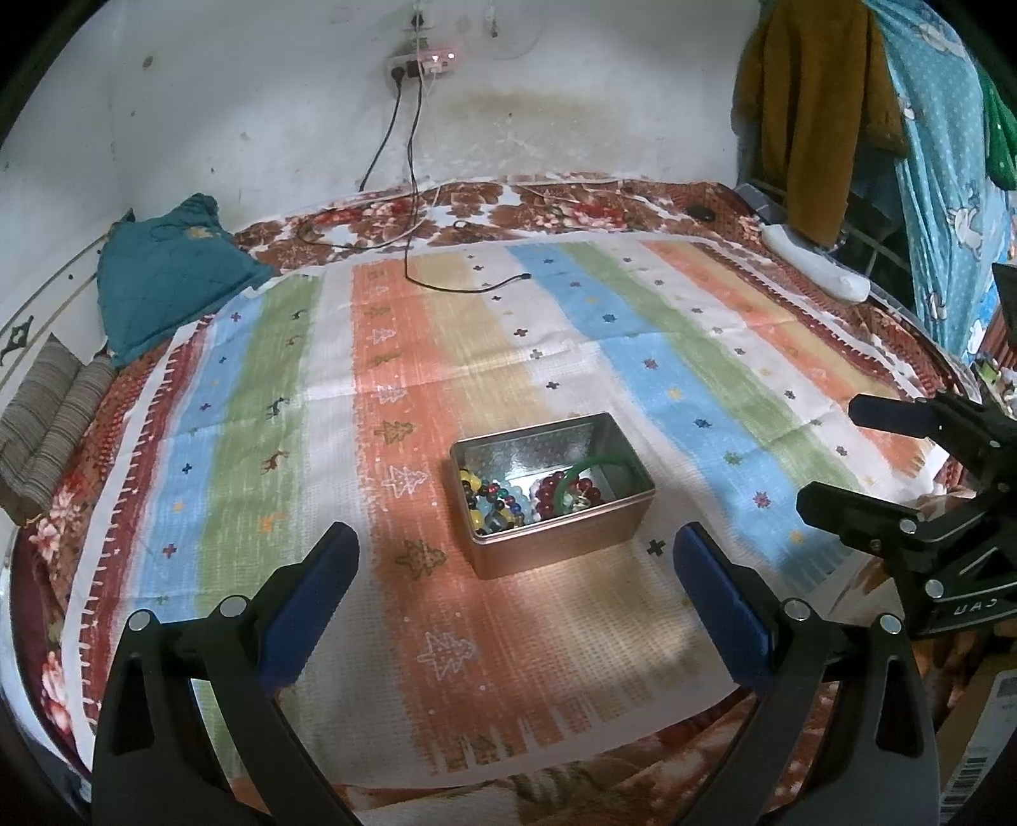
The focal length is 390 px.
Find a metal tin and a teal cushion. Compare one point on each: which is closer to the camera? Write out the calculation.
Metal tin: pixel (513, 457), depth ≈ 33.5 cm
Teal cushion: pixel (199, 274), depth ≈ 57.4 cm
Compare the depths: 33.5 < 57.4
Closer to the camera: metal tin
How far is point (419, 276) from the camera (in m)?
0.652
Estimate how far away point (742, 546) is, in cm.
29.4
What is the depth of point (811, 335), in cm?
59.9
